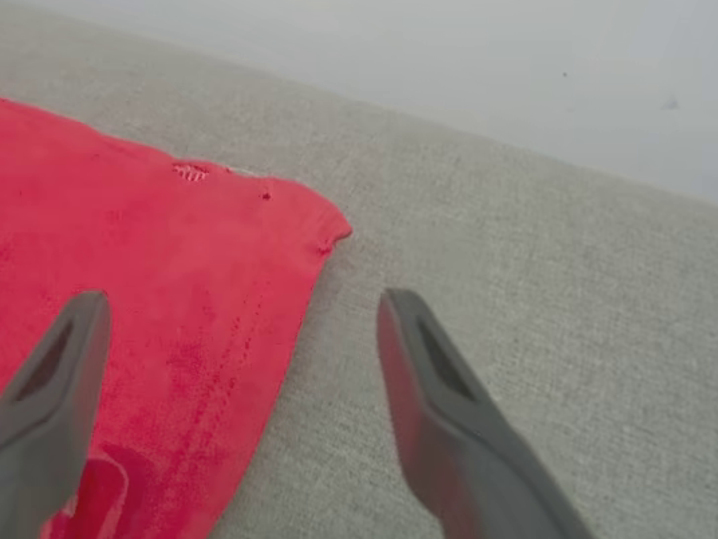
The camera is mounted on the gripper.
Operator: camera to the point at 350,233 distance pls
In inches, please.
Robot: approx. 10.2 inches
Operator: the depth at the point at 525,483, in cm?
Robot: approx. 7.8 centimeters
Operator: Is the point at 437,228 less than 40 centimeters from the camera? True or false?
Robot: true
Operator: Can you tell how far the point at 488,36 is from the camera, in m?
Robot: approx. 0.441 meters
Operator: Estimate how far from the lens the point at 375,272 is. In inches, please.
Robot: approx. 9.8 inches
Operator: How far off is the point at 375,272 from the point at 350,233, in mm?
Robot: approx. 20 millimeters
